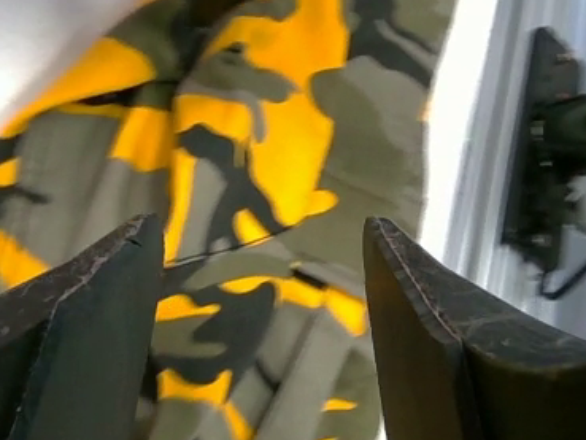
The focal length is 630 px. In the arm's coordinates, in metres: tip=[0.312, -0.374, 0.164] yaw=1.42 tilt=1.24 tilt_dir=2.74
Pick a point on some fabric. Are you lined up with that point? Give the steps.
Fabric: at (266, 146)
Spot straight below the gripper: (68, 274)
Offset right in the image ≈ 0.066 m
Offset up in the image ≈ 0.057 m
Image right, in the arm's axes = (cos(yaw), sin(yaw)) = (cos(1.42), sin(1.42)) = (0.150, 0.989)
Image up, in the arm's axes = (-sin(yaw), cos(yaw)) = (-0.989, 0.150)
Move = offset right · image right + offset up · image up = 0.066 · (0.150, 0.989) + 0.057 · (-0.989, 0.150) = (-0.046, 0.074) m
Target = tip + move = (0.312, -0.374) + (-0.046, 0.074) = (0.266, -0.300) m
Length of the move = √((-0.046)² + 0.074²) = 0.087 m
Lined up (within 0.02 m)? 0.087 ≥ 0.02, so no
